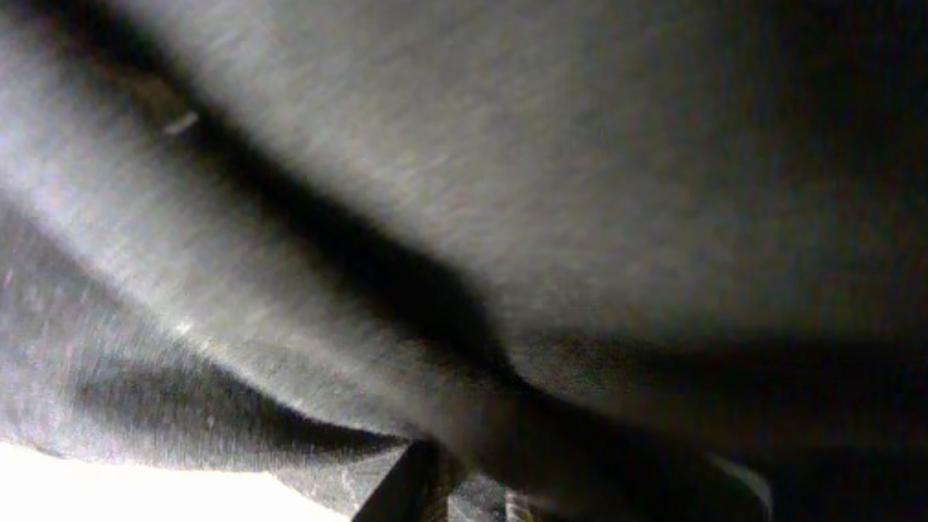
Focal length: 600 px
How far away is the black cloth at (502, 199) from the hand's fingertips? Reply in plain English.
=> The Euclidean distance from the gripper fingertips to the black cloth at (502, 199) is 4.9 cm.
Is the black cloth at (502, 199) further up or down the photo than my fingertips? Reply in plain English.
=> In the photo, the black cloth at (502, 199) appears further up.
